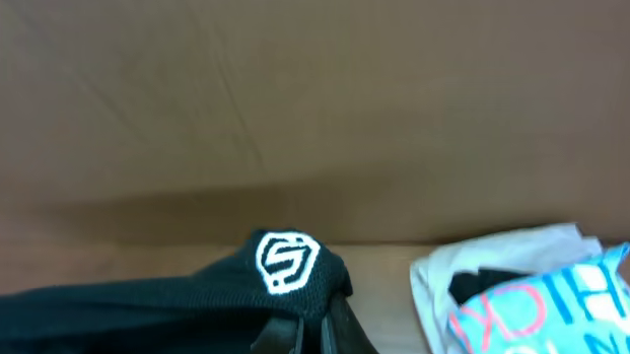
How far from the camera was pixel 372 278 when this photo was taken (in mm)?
567

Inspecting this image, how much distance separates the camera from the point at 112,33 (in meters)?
0.287

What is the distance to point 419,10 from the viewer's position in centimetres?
25.9

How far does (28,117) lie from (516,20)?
1.696 feet

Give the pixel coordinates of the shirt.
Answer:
(195, 301)

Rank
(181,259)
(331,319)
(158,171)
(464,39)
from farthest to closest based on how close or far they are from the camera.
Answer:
(181,259)
(158,171)
(464,39)
(331,319)

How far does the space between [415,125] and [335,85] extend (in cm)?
10.4

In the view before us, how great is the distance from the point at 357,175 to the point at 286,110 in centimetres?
14.7

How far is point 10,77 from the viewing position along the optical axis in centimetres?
33.3

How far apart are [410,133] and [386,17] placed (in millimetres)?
144

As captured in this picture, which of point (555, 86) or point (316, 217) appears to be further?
point (316, 217)

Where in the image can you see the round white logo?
(286, 262)

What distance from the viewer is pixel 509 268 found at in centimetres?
43.2

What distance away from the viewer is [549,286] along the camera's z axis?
360 mm

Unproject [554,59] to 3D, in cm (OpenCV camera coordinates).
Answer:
(21.0, -10.3, 28.7)

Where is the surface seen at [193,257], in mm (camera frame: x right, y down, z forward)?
(-246, 162, 662)

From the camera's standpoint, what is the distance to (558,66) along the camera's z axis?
29.4 centimetres

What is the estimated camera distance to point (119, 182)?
0.491m

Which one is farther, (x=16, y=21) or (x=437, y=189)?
(x=437, y=189)
